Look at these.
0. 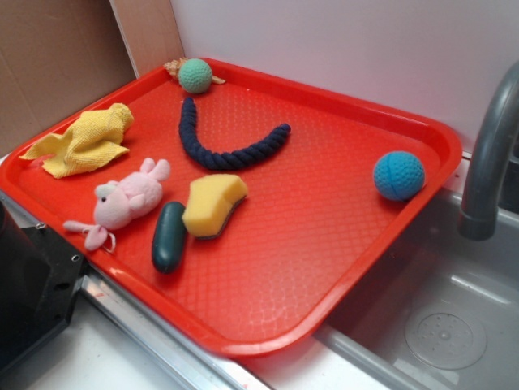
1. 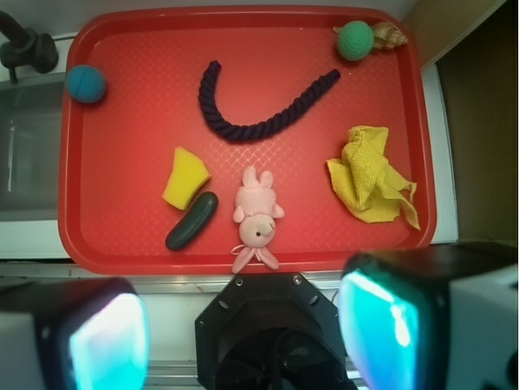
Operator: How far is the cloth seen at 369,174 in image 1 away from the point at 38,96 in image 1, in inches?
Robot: The cloth seen at 369,174 in image 1 and the point at 38,96 in image 1 sit about 16.2 in from each other.
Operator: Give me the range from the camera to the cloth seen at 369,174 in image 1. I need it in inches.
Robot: The depth at the cloth seen at 369,174 in image 1 is 11.1 in.
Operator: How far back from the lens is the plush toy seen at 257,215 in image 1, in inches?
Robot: The camera sees the plush toy seen at 257,215 in image 1 at a depth of 11.0 in.
